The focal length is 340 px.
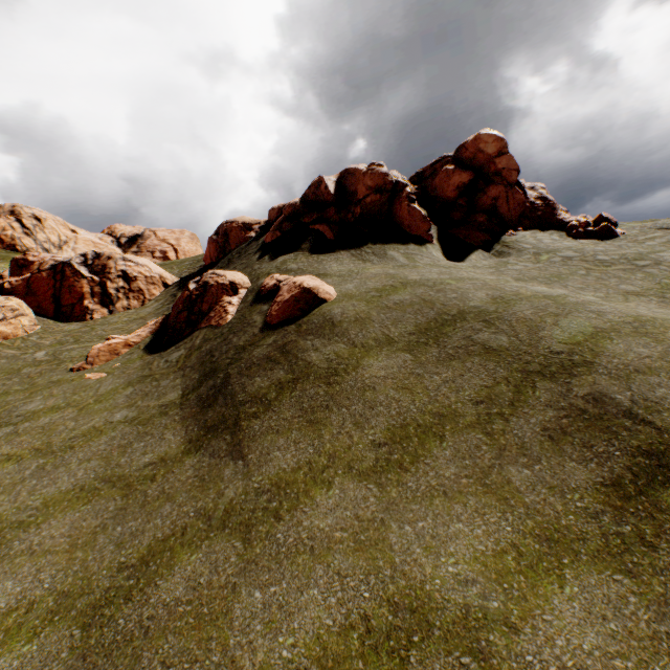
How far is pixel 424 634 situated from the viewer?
5.14 metres

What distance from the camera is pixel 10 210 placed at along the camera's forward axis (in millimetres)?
48844

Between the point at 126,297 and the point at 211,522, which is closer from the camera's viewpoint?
the point at 211,522

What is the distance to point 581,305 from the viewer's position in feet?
39.3

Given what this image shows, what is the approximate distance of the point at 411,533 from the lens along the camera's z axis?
655 cm

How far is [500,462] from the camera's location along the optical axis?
7.69 m

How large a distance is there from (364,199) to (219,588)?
2061 centimetres

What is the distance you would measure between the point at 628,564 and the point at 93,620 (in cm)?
956

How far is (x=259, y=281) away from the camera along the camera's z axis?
60.0ft

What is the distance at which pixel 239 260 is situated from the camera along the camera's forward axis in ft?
82.2

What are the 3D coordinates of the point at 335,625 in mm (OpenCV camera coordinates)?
(8, 4675, 5391)

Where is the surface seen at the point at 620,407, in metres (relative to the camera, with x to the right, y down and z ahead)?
(6.74, 1.72, 7.92)

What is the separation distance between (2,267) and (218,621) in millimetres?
44193

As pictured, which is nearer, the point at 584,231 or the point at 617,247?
the point at 617,247

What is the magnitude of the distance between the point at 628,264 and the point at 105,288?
35677mm

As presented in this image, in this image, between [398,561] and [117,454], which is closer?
[398,561]

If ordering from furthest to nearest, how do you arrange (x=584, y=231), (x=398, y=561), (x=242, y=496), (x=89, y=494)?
(x=584, y=231), (x=89, y=494), (x=242, y=496), (x=398, y=561)

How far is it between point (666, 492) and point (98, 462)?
14187 millimetres

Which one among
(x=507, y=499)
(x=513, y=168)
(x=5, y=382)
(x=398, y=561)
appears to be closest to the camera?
(x=398, y=561)

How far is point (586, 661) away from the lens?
4727 millimetres

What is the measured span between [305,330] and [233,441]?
4862mm

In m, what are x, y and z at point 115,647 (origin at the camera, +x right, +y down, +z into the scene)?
(-3.71, 5.28, 5.66)

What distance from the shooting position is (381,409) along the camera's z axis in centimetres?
927
